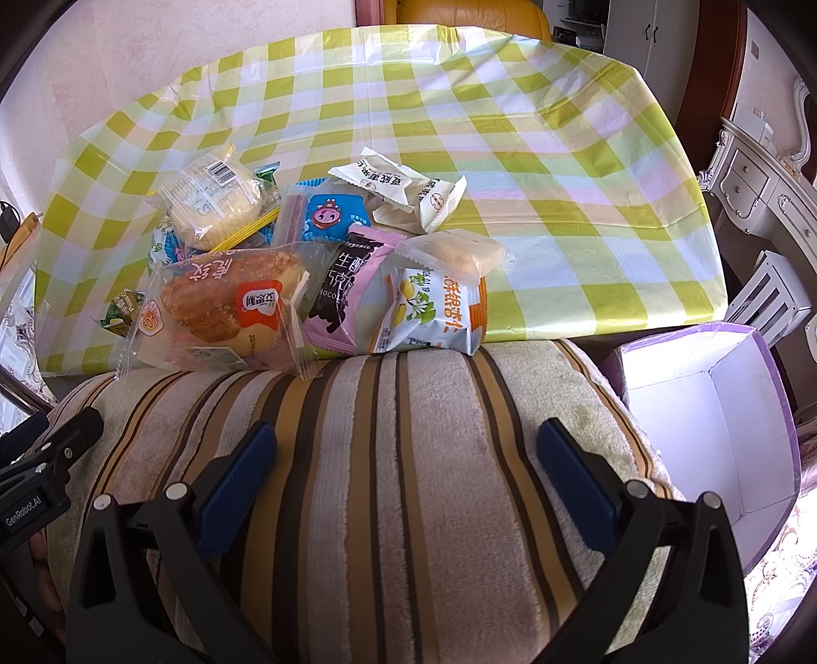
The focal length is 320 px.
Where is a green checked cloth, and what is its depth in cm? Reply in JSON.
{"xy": [577, 169], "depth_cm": 30.6}
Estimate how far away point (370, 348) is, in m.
0.180
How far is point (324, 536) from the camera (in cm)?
7.8
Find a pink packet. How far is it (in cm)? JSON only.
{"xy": [327, 326], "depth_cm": 17.9}
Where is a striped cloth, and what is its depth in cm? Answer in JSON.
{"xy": [407, 528], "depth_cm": 7.9}
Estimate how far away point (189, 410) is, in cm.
11.8
